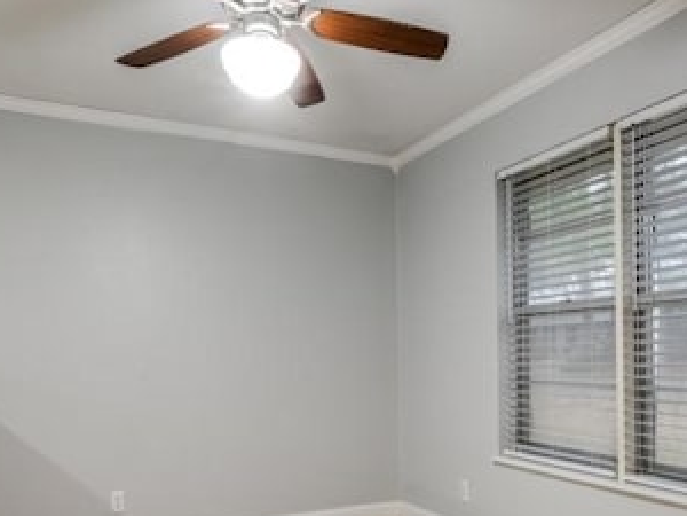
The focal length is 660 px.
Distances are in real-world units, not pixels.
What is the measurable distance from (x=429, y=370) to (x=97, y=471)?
1954 mm

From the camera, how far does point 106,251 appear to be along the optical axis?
3.78 meters

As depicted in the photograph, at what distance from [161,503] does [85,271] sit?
1325 mm

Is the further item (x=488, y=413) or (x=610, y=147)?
(x=488, y=413)

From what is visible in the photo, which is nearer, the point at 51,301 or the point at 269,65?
the point at 269,65

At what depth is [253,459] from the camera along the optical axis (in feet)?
12.7

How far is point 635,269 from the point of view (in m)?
2.61

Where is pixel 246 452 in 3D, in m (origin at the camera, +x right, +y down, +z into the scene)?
(-0.57, 1.17, 3.87)

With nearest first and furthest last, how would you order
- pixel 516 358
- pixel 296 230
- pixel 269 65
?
pixel 269 65 < pixel 516 358 < pixel 296 230

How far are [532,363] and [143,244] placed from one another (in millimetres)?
2219

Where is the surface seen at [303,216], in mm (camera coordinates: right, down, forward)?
(-226, -224, 4236)

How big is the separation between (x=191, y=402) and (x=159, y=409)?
18 cm

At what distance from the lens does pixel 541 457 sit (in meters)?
3.08

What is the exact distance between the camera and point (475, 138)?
3.74 m

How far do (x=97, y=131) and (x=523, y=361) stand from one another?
2.58 m

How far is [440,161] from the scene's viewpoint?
4056mm

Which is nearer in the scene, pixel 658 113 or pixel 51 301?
pixel 658 113

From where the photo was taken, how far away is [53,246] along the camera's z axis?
3683 millimetres

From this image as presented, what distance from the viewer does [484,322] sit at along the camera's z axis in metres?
3.52

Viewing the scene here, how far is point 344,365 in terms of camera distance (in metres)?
4.19

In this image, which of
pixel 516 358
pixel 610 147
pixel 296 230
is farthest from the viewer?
pixel 296 230

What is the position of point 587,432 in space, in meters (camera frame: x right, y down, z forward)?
(1.12, 0.80, 2.85)

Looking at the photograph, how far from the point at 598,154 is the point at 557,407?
46.0 inches
